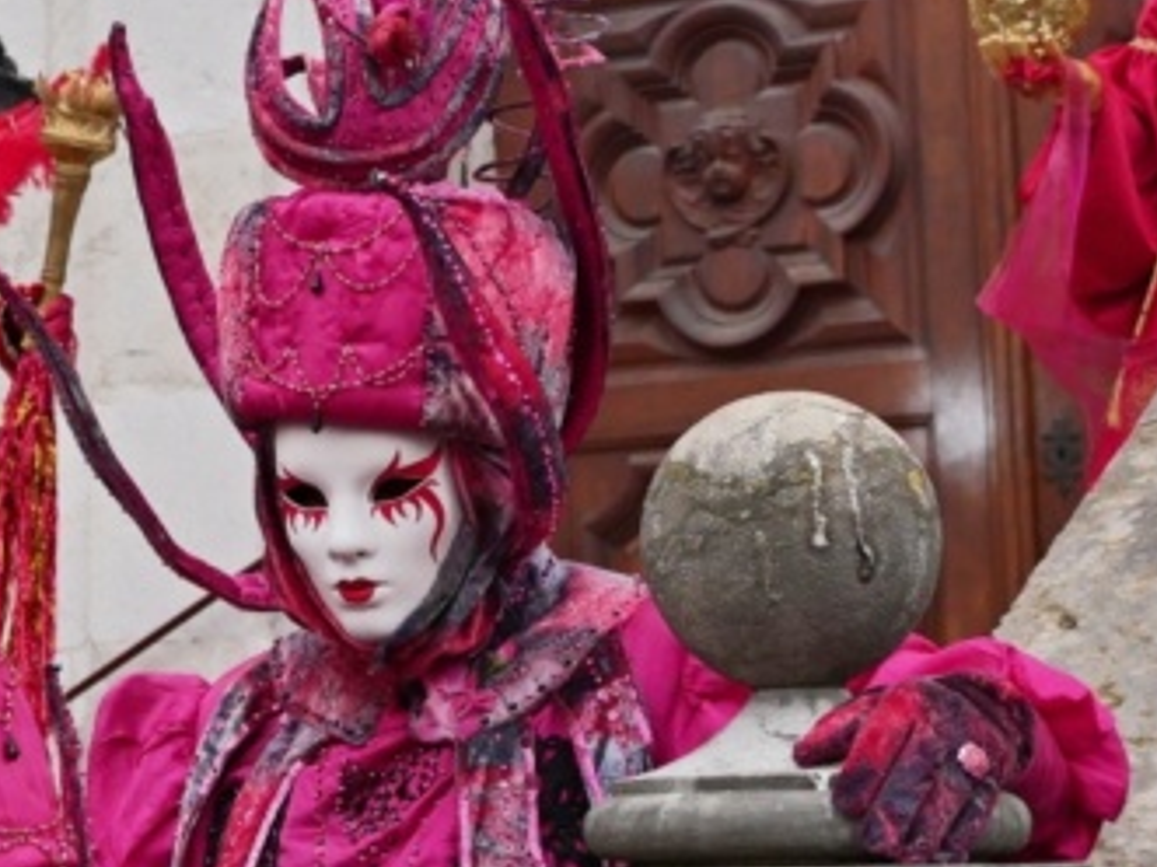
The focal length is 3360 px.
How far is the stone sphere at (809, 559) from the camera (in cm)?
247.5
